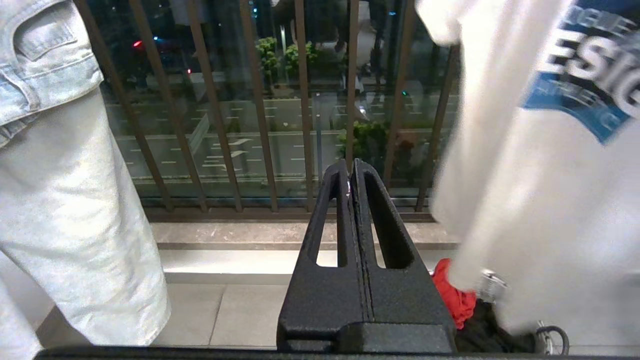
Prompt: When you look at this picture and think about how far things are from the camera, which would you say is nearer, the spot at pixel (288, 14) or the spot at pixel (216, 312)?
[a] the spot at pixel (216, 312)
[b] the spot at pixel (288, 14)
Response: [b]

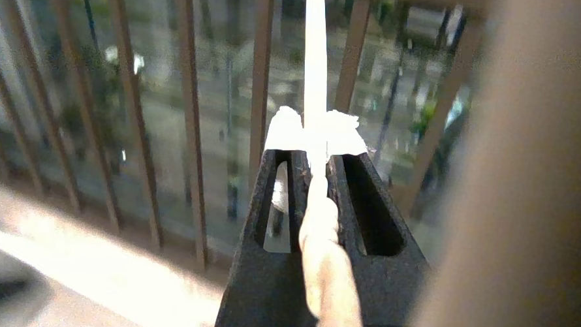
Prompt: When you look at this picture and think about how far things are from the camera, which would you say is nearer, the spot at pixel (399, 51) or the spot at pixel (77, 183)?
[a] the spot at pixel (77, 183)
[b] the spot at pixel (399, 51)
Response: [b]

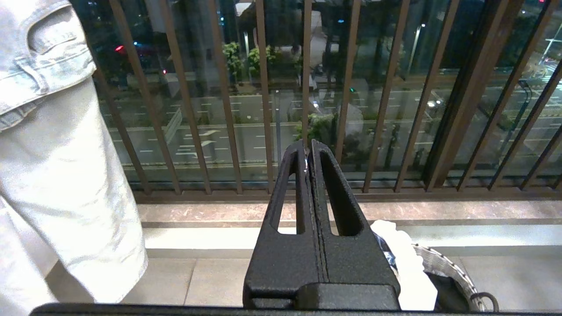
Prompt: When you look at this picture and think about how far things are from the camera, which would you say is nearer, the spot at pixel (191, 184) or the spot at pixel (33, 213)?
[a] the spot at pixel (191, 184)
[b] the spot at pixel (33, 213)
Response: [b]

